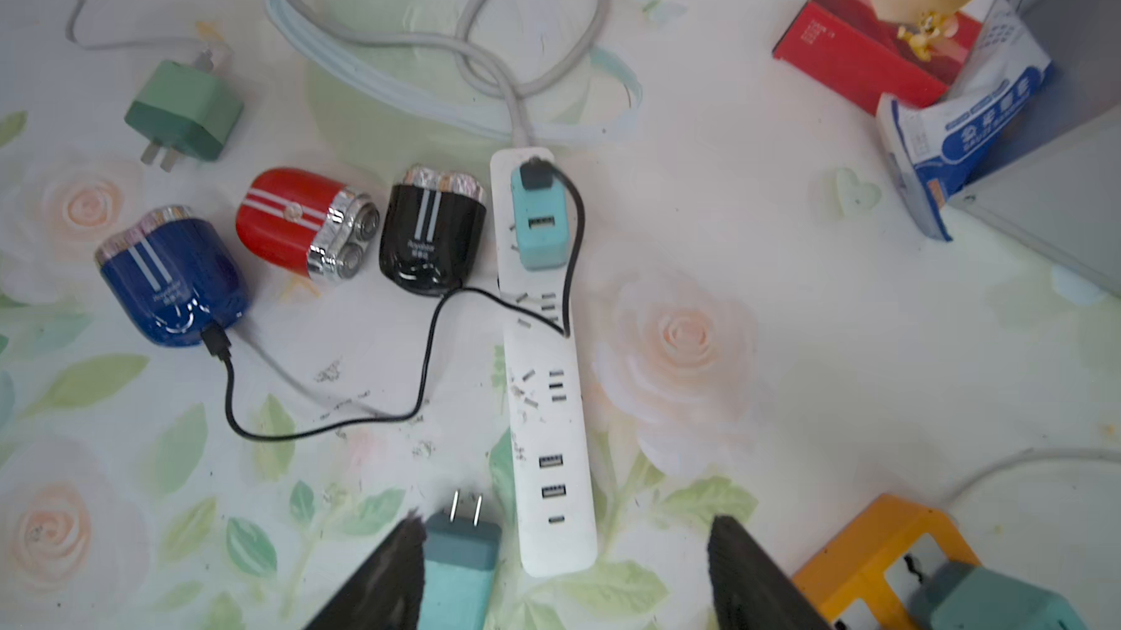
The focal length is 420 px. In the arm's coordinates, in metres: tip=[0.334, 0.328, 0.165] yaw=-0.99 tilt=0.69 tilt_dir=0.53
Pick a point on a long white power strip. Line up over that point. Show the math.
Long white power strip: pixel (548, 410)
Where the gripper would land: (558, 455)
Offset right in the image: about -0.006 m
Offset up in the image: about 0.022 m
Image right, in the arm's axes = (cos(yaw), sin(yaw)) = (cos(-0.99), sin(-0.99)) = (0.549, -0.836)
Image up, in the arm's axes = (-sin(yaw), cos(yaw)) = (0.836, 0.549)
Move = offset right * image right + offset up * image up = -0.006 * (0.549, -0.836) + 0.022 * (0.836, 0.549) = (0.015, 0.017) m
New position = tip + move = (0.334, 0.328) + (0.015, 0.017) = (0.349, 0.345) m
Length of the move = sqrt(0.015^2 + 0.017^2) = 0.023 m
Lined up already (within 0.02 m)? 0.023 >= 0.02, so no
